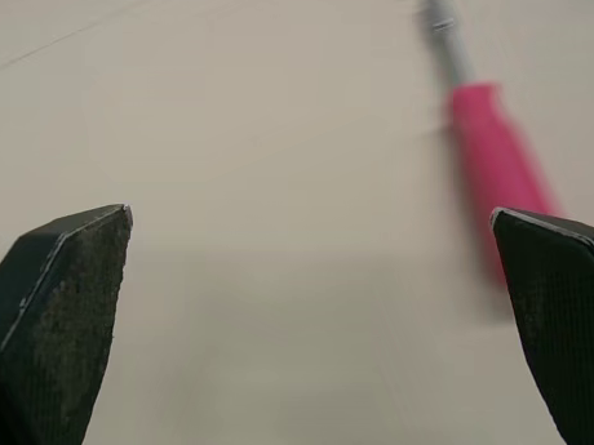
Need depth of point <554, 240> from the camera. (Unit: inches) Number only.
3.1
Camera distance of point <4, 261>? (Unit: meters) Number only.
0.066
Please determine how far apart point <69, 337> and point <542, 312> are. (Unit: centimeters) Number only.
7.2
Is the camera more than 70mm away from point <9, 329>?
no
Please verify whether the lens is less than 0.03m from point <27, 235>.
no
